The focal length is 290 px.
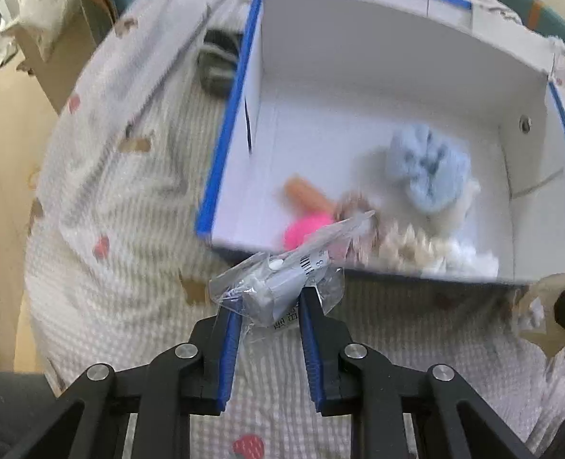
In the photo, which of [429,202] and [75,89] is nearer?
[429,202]

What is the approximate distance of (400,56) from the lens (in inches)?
9.87

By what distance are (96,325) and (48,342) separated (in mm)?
69

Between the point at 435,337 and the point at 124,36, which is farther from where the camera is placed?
the point at 124,36

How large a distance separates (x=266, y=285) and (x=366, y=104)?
27.6cm

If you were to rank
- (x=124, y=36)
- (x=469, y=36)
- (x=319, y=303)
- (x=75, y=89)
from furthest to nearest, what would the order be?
(x=124, y=36)
(x=75, y=89)
(x=469, y=36)
(x=319, y=303)

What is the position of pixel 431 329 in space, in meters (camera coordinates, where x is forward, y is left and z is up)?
(0.237, -0.138, -0.093)

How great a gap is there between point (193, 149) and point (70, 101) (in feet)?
0.648

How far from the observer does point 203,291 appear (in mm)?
227

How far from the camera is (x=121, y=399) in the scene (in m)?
0.062

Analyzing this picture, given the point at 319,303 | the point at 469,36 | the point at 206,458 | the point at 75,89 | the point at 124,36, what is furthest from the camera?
the point at 124,36

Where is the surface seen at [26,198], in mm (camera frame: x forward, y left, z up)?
(804, 973, 107)

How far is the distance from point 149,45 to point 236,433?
1.524ft

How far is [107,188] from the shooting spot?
0.275m

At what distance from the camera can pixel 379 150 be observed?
293mm

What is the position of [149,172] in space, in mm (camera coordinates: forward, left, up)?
(285, 140, 59)

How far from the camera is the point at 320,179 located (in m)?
0.282

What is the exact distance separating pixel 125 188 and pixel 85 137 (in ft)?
0.330

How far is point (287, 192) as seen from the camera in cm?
26.9

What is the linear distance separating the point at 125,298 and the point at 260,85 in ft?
0.849

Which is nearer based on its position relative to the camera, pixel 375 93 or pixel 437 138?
pixel 437 138

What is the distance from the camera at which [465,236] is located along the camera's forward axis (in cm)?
27.5

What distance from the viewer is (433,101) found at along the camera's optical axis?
30.6cm
